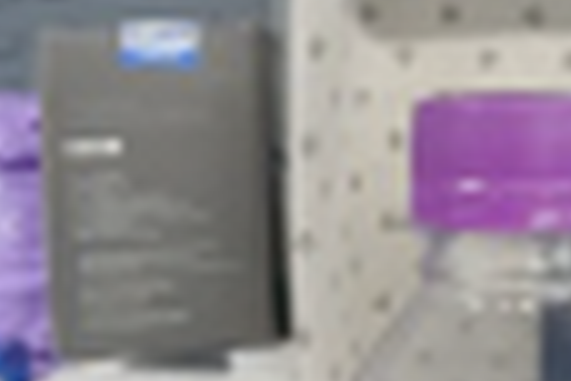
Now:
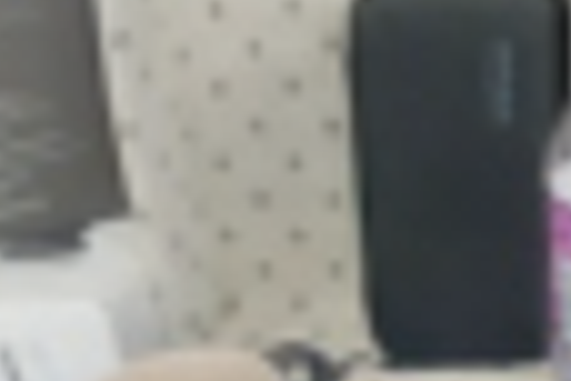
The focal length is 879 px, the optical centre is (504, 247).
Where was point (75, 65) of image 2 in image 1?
[238, 177]
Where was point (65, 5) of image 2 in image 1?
[239, 109]
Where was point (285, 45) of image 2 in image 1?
hidden
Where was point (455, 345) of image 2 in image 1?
out of view
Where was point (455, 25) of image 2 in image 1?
out of view
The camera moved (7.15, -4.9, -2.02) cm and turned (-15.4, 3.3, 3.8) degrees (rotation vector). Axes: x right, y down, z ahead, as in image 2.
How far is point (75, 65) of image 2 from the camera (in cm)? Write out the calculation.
Same point in image 1: (238, 177)
Lens distortion: too large to triangulate
Depth by eye ≈ 48.3 cm
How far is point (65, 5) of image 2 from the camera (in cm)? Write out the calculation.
Same point in image 1: (239, 109)
Lens distortion: too large to triangulate
Depth by eye ≈ 46.8 cm
